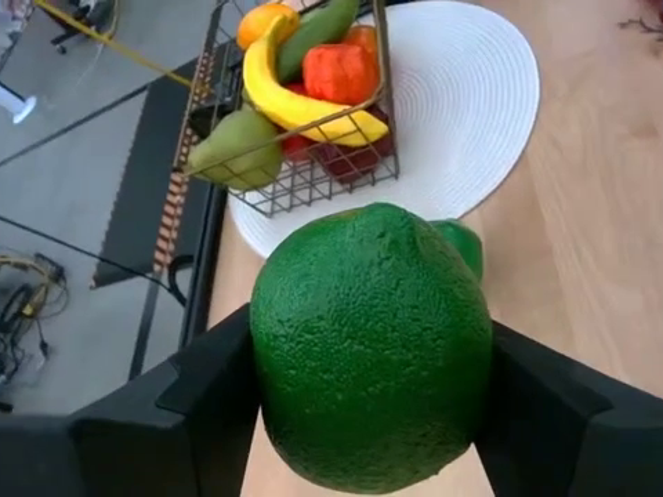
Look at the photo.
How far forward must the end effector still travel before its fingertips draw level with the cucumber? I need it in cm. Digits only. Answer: 41.8
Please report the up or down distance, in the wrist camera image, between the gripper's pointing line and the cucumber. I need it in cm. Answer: 11.7 up
